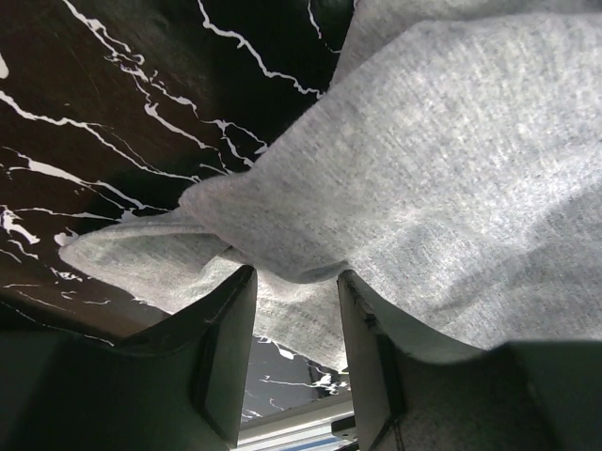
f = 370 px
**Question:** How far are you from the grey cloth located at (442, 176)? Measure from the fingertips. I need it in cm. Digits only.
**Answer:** 7.4

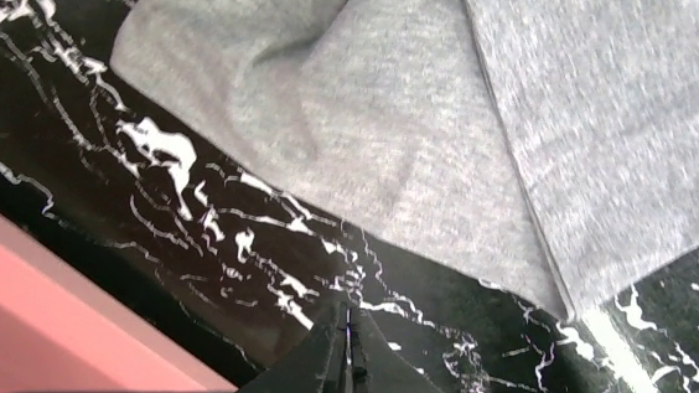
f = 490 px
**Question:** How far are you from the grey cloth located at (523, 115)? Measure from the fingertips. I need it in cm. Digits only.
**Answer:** 11.4

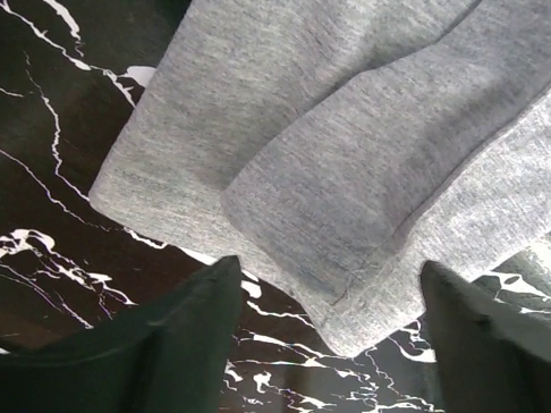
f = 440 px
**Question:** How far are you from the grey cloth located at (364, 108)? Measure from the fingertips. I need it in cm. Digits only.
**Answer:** 5.4

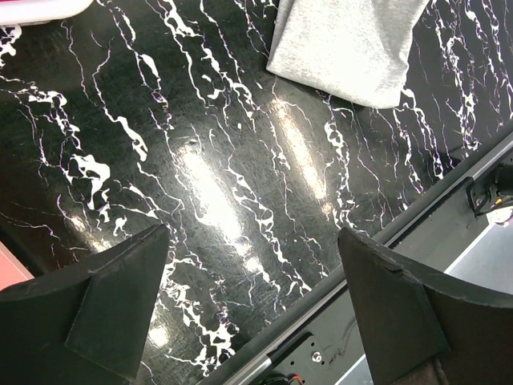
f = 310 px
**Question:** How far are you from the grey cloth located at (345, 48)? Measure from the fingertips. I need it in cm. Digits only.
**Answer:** 38.6

